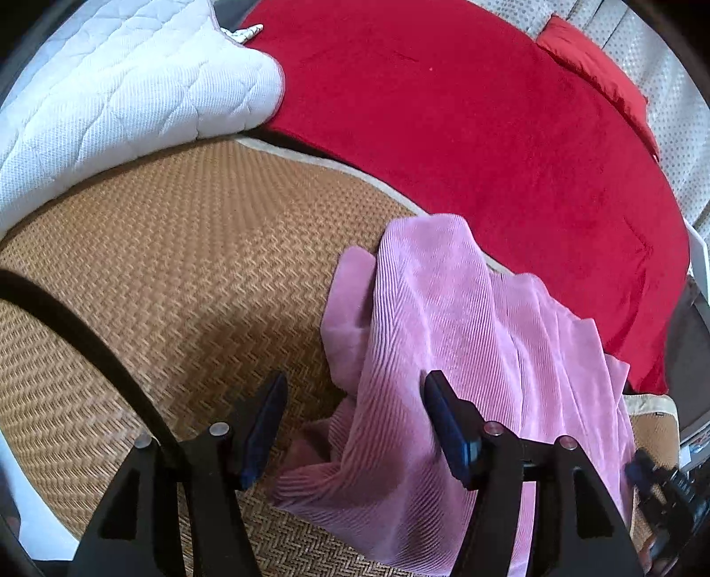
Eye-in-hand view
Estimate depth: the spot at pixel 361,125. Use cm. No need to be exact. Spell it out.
Thirty-seven centimetres
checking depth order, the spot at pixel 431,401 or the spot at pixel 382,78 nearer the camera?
The spot at pixel 431,401
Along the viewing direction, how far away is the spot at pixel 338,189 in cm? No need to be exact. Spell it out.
Twenty-eight centimetres
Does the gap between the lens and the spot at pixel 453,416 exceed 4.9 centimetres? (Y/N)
Y
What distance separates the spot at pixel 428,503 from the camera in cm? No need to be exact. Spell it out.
Nine centimetres
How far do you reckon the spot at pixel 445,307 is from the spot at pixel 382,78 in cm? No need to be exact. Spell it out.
Forty-three centimetres
